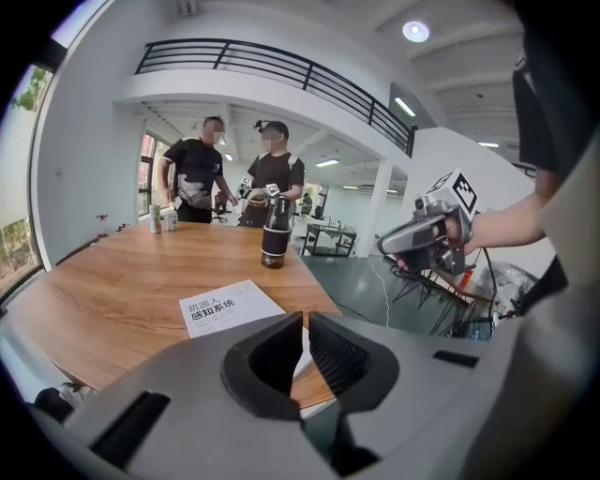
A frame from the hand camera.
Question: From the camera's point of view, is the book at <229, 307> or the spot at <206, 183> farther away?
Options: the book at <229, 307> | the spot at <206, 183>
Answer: the spot at <206, 183>

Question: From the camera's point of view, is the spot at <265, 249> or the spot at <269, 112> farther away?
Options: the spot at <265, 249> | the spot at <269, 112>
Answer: the spot at <269, 112>

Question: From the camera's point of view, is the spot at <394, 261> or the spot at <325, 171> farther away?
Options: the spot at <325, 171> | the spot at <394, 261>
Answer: the spot at <325, 171>

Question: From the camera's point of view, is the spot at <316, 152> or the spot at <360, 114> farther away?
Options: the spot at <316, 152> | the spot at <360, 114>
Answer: the spot at <316, 152>

